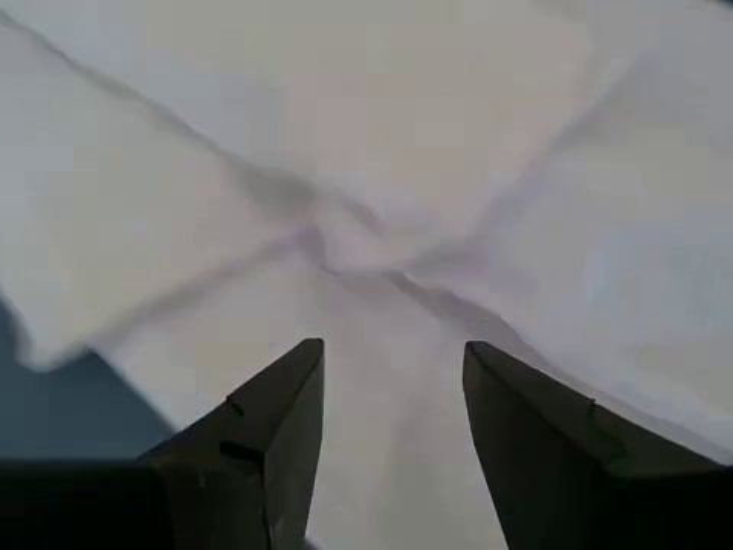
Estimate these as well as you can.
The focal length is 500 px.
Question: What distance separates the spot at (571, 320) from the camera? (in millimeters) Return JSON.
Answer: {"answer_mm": 170}

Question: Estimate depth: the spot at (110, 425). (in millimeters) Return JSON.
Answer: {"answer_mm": 158}

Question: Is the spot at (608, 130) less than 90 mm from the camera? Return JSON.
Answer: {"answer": false}

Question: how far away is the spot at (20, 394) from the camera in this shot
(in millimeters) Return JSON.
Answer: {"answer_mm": 162}

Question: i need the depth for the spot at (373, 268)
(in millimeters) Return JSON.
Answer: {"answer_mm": 177}

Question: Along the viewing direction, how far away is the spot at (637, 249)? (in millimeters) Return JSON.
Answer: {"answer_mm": 179}

